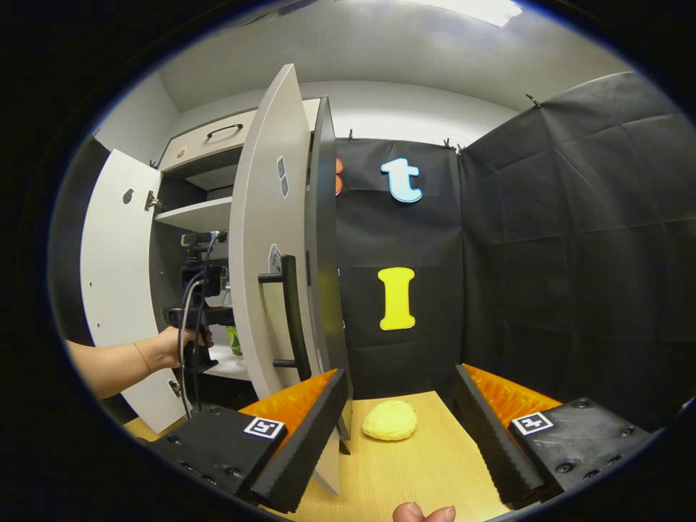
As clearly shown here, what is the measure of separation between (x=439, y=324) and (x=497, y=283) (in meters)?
0.37

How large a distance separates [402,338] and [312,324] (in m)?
0.74

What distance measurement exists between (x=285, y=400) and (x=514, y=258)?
0.95m

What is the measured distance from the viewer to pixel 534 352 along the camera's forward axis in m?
0.59

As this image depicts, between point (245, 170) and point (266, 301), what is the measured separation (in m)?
0.15

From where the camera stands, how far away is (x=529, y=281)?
0.67 m

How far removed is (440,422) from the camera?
0.56m

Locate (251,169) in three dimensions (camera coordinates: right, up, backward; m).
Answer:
(-0.099, 0.100, -0.200)

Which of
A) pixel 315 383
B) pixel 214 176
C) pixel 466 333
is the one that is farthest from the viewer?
pixel 466 333

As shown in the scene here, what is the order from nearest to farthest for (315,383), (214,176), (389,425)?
(315,383) → (389,425) → (214,176)

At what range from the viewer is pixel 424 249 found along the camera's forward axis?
1.08 metres

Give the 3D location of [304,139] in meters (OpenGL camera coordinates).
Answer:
(-0.103, 0.279, -0.414)

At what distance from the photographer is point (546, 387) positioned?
0.49 metres

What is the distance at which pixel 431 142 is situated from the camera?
121.2 cm

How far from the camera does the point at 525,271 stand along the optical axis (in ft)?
2.26

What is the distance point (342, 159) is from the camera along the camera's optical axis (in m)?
1.11

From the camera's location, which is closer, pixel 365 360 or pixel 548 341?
pixel 548 341

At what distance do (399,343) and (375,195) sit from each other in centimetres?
82.1

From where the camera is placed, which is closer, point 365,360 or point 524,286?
point 524,286

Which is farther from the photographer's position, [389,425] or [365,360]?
[365,360]

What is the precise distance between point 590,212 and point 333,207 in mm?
830

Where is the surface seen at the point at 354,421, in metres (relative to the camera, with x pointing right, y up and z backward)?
(-0.014, -0.639, -0.643)

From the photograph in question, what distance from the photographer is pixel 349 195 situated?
1083 mm
